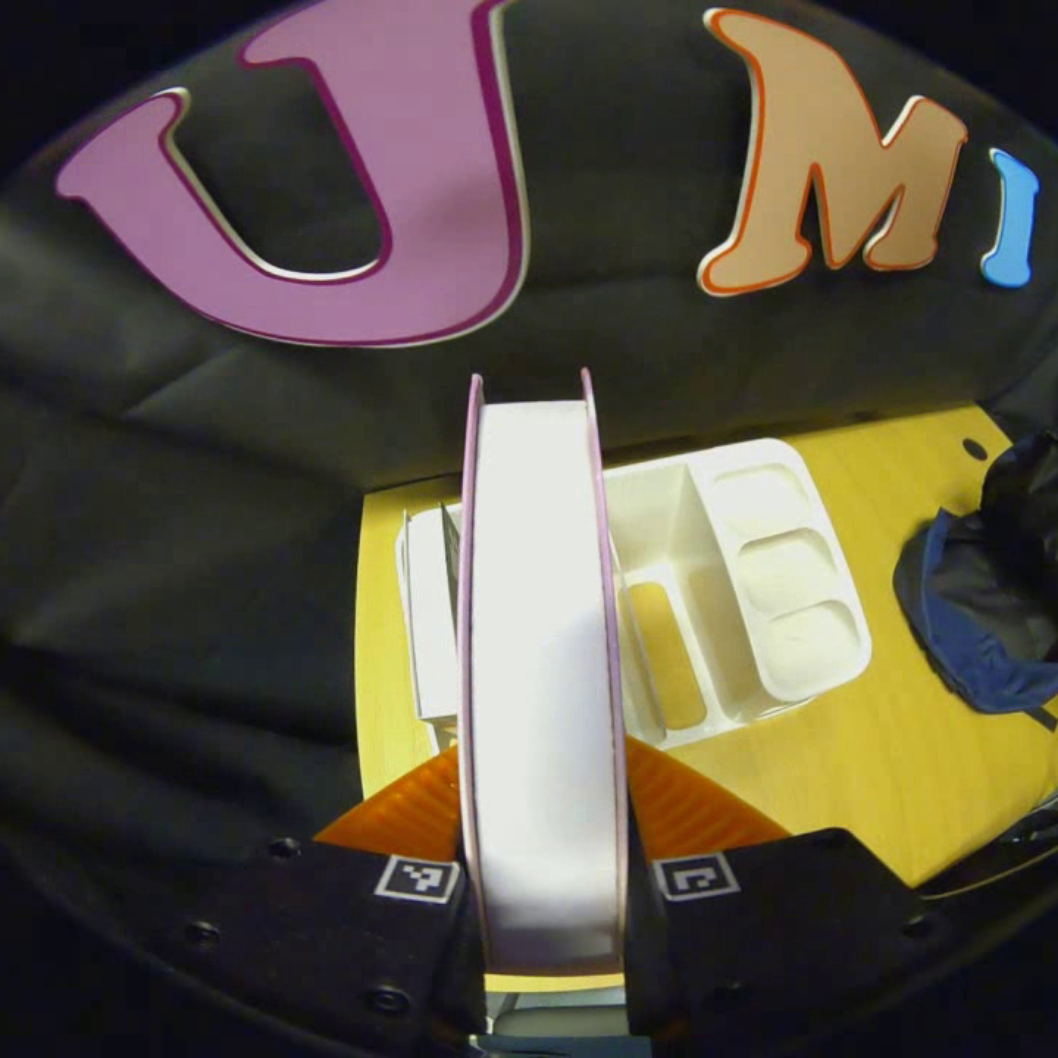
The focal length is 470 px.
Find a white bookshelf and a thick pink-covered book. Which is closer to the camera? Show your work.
White bookshelf: at (704, 588), depth ≈ 40.0 cm
Thick pink-covered book: at (540, 661), depth ≈ 10.6 cm
Comparison: 10.6 < 40.0
Closer: thick pink-covered book
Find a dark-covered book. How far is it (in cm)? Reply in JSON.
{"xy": [432, 623], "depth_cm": 25.9}
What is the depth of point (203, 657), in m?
0.458
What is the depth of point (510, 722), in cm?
9.9
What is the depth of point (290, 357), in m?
0.288
